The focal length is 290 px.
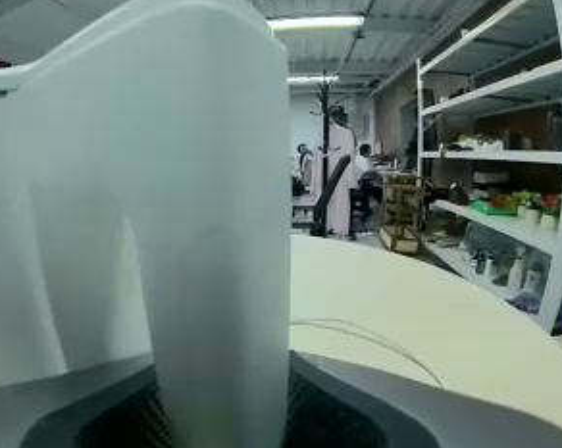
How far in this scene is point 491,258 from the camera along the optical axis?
1.93 m

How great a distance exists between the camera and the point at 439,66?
2.50 metres

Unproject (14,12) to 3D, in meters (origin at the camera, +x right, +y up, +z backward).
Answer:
(-2.781, 2.328, -1.912)

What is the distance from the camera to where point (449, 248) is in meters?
2.54

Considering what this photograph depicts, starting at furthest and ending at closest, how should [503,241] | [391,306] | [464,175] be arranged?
[464,175], [503,241], [391,306]

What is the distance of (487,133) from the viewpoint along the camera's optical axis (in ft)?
8.62

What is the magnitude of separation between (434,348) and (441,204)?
2463 mm

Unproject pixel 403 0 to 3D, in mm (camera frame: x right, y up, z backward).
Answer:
(1596, 2705, -3013)

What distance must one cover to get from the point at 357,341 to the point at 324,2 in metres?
4.05

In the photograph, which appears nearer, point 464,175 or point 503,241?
point 503,241

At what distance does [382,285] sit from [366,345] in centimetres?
19.4

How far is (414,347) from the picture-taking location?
330mm

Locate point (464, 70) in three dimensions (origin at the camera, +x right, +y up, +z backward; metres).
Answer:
(1.899, 1.516, -2.573)

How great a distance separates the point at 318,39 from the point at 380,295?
4837 millimetres

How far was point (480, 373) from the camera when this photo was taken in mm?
278

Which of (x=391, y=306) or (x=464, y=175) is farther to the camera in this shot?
(x=464, y=175)

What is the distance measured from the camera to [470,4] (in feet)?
8.02

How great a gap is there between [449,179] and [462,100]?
1.46m

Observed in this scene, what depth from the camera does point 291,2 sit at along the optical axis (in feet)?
10.25

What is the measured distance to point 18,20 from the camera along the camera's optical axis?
2228 millimetres

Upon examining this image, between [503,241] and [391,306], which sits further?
[503,241]

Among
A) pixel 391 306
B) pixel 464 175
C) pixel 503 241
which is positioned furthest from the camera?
pixel 464 175

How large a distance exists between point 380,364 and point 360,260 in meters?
0.35
